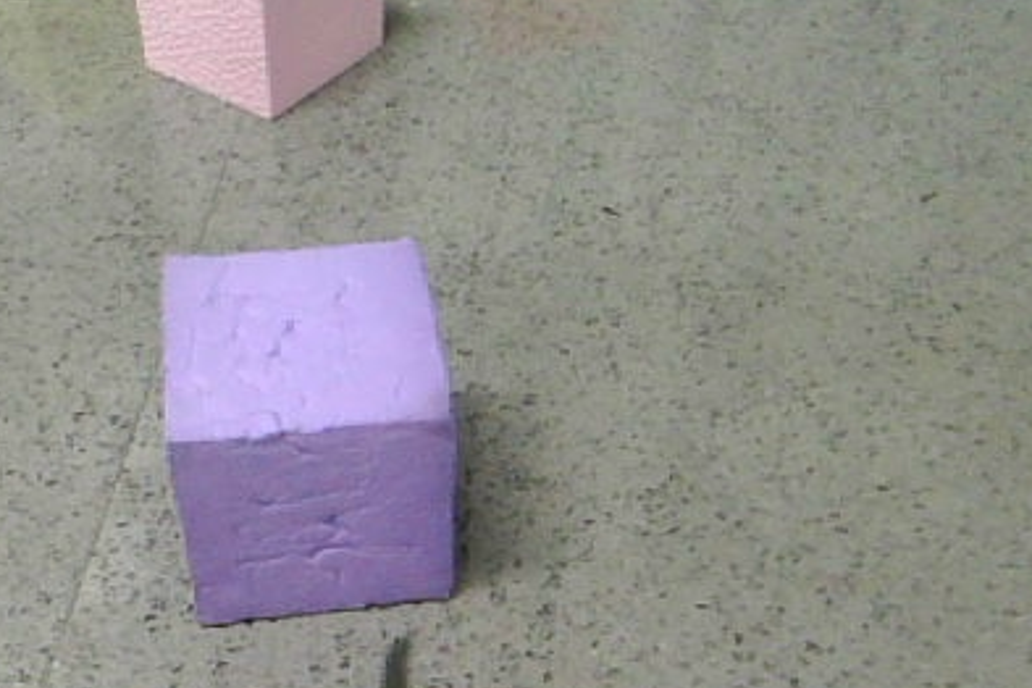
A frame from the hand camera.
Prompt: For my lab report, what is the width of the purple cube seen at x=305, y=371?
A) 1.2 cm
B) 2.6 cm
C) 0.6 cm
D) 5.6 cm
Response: D

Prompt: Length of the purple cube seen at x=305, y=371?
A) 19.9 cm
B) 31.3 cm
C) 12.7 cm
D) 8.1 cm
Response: D

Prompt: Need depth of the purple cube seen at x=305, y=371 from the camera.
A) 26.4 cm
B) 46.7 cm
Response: A

